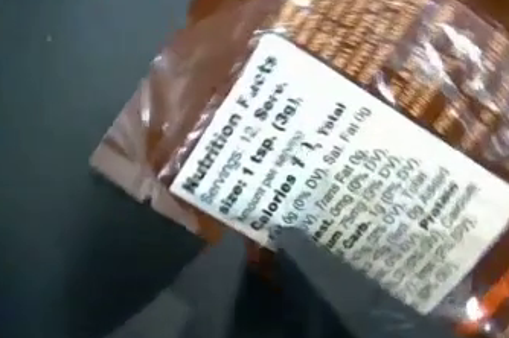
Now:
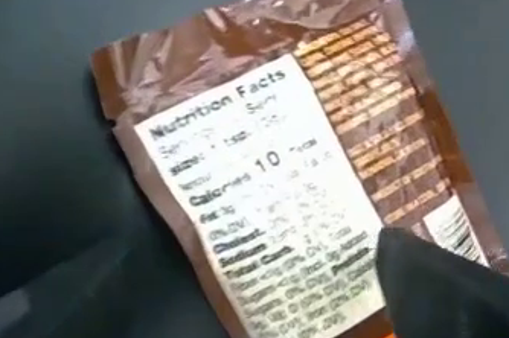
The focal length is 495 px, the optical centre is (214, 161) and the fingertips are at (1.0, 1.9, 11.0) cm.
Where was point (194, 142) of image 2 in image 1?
[227, 175]
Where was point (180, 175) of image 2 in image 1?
[232, 210]
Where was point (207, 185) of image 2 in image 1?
[259, 206]
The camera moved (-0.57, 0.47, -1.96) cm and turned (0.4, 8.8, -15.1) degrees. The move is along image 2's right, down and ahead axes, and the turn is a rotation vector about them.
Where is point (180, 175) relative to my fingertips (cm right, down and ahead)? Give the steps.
Match in image 1: (232, 210)
Lens distortion: small
With the camera's turn undone = (232, 210) rotated by (-0.4, -8.8, 15.1) degrees = (143, 207)
Shift in x = 143 − 180 = -37 px
Pixels from centre = 143 − 214 = -71 px
Depth = (focal length × move right − pixels from centre × move ahead) ÷ shift = (495 × (-0.57) − (-71) × (-1.96)) ÷ (-37) = (-282.15 − 139.16) ÷ (-37) = -421.31 ÷ (-37) = 11.4 cm
Right of the camera = (x − centre x) × depth ÷ focal length = (180 − 214) × 11.4 ÷ 495 = -0.8 cm
Down from the camera = (y − centre y) × depth ÷ focal length = (175 − 161) × 11.4 ÷ 495 = 0.3 cm
Offset = (right, down, depth) − fingertips = (-0.8, 0.3, 11.4) − (1.0, 1.9, 11.0) = (-1.8, -1.6, 0.4) cm
If I closed now, would that point be between the fingertips? maybe
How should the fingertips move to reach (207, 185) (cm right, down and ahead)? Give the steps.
Match in image 1: (259, 206)
Lens distortion: small
With the camera's turn undone = (259, 206) rotated by (-0.4, -8.8, 15.1) degrees = (170, 210)
Shift in x = 170 − 207 = -37 px
Pixels from centre = 170 − 214 = -44 px
Depth = (focal length × move right − pixels from centre × move ahead) ÷ shift = (495 × (-0.57) − (-44) × (-1.96)) ÷ (-37) = (-282.15 − 86.24) ÷ (-37) = -368.39 ÷ (-37) = 10.0 cm
Right of the camera = (x − centre x) × depth ÷ focal length = (207 − 214) × 10.0 ÷ 495 = -0.1 cm
Down from the camera = (y − centre y) × depth ÷ focal length = (185 − 161) × 10.0 ÷ 495 = 0.5 cm
Offset = (right, down, depth) − fingertips = (-0.1, 0.5, 10.0) − (1.0, 1.9, 11.0) = (-1.1, -1.4, -1.0) cm
If I closed now, would that point be between the fingertips? maybe
